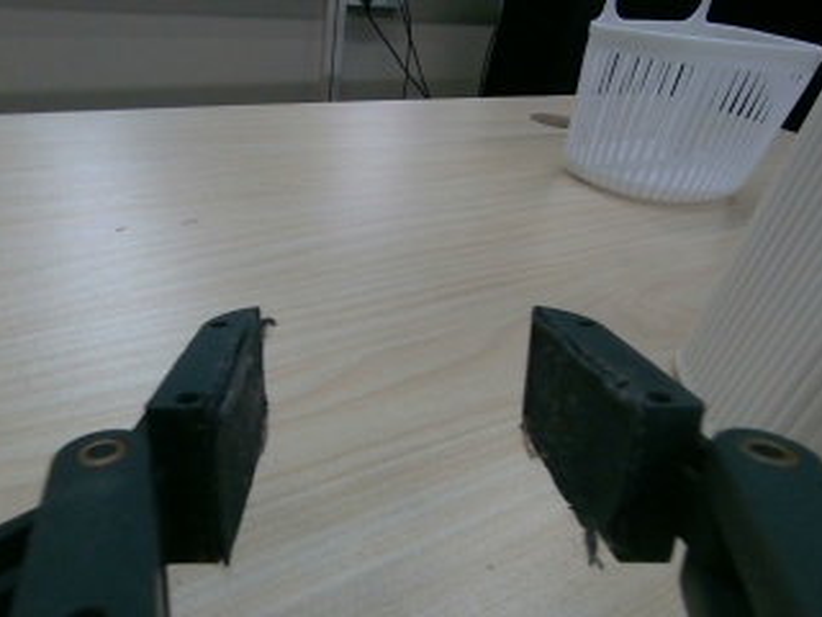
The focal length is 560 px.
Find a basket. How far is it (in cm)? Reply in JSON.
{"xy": [694, 83], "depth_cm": 32.4}
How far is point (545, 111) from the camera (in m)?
0.566
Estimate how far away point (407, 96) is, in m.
1.781
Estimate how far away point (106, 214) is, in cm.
27.8
